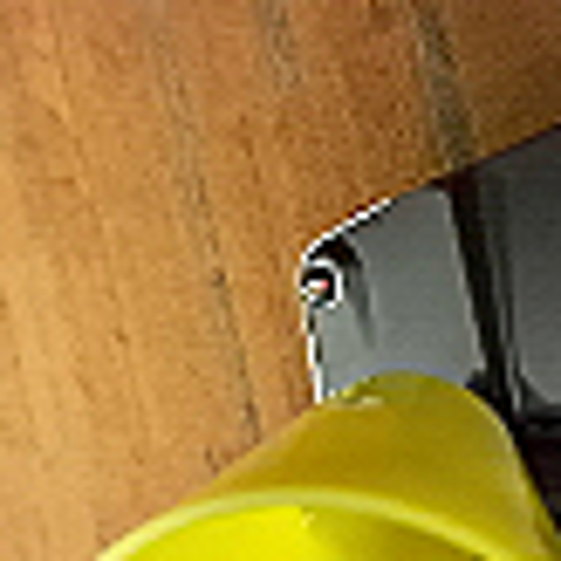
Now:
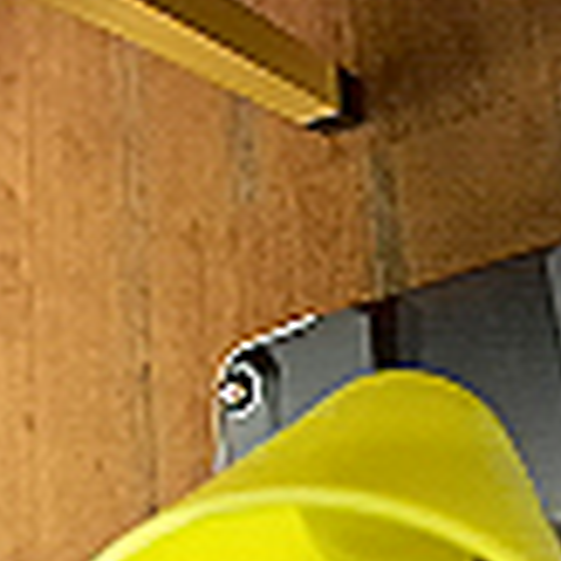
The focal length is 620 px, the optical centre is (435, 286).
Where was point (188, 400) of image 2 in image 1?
[265, 301]
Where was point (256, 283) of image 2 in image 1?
[314, 174]
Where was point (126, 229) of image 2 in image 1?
[173, 134]
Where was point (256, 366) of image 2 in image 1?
[335, 258]
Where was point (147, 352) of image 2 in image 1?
[217, 257]
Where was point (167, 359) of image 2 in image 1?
[238, 262]
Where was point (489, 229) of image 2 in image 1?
[559, 81]
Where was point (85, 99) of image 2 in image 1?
[104, 0]
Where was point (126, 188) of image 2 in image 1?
[165, 91]
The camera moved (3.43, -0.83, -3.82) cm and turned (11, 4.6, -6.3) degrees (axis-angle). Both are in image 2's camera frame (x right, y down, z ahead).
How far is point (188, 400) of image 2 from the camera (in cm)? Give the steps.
Same point in image 1: (265, 301)
Lens distortion: small
Without the rotation = (265, 301) rotated by (-11, -4.6, 6.3) degrees = (199, 401)
Shift in x = 199 - 188 = 11 px
Pixels from centre = 199 - 435 = -236 px
Depth = (focal length · move right - pixels from centre · move ahead) / shift = (620 · 3.43 - (-236) · (-3.82)) / 11 = (2126.6 - 901.52) / 11 = 1225.08 / 11 = 111.4 cm
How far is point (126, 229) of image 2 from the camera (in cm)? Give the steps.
Same point in image 1: (173, 134)
Lens distortion: small
Without the rotation = (173, 134) rotated by (-11, -4.6, 6.3) degrees = (134, 222)
Shift in x = 134 - 126 = 8 px, too small to triangulate
Depth by eye ≈ 129.0 cm
